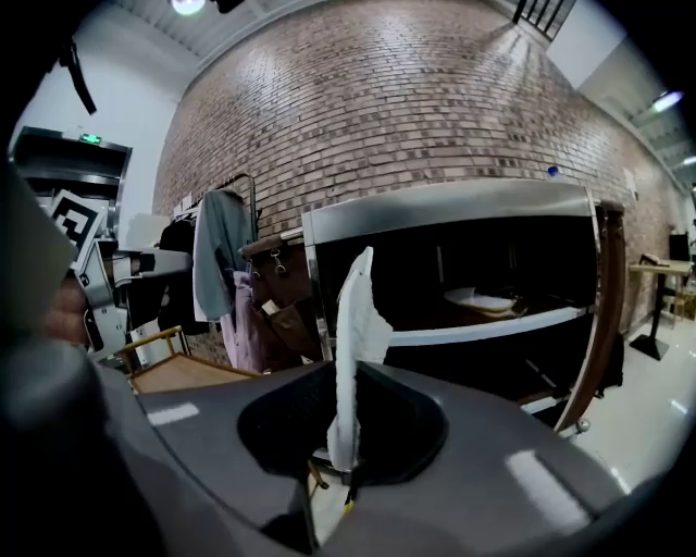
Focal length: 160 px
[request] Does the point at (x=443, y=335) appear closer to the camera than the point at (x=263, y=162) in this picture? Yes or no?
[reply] Yes
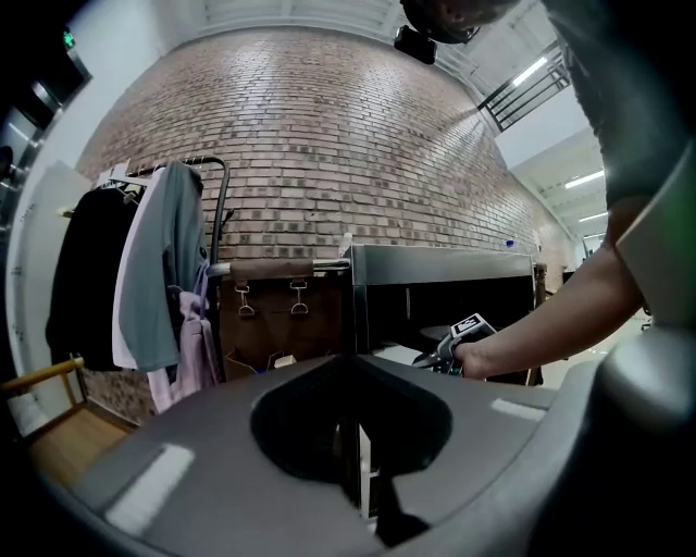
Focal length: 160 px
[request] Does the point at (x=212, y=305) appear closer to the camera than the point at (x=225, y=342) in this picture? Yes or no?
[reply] No
